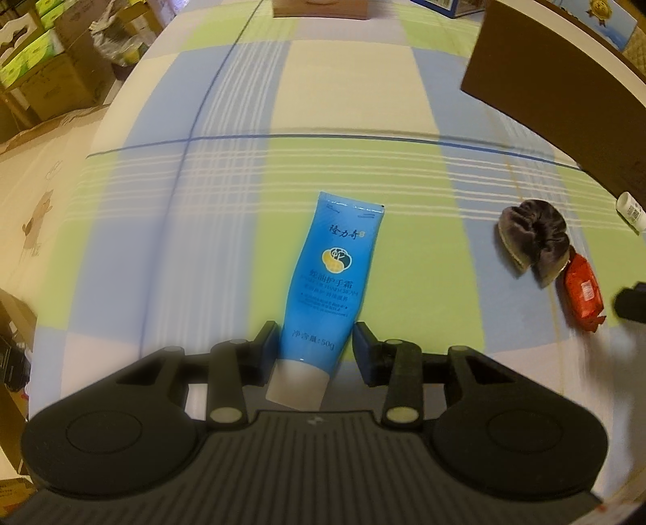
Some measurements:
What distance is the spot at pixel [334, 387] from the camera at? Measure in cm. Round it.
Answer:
Approximately 16 cm.
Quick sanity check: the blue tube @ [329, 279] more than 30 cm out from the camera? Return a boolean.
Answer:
False
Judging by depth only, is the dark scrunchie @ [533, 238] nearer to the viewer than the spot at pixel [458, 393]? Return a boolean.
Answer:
False
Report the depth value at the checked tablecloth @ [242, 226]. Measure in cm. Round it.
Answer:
The depth is 20 cm.
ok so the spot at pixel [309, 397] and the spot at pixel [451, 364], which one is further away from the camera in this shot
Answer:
I'd go with the spot at pixel [309, 397].
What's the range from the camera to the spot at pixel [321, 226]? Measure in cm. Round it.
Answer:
Depth: 18 cm.
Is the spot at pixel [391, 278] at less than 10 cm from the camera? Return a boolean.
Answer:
False
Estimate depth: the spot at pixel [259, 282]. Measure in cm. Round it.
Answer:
About 18 cm.
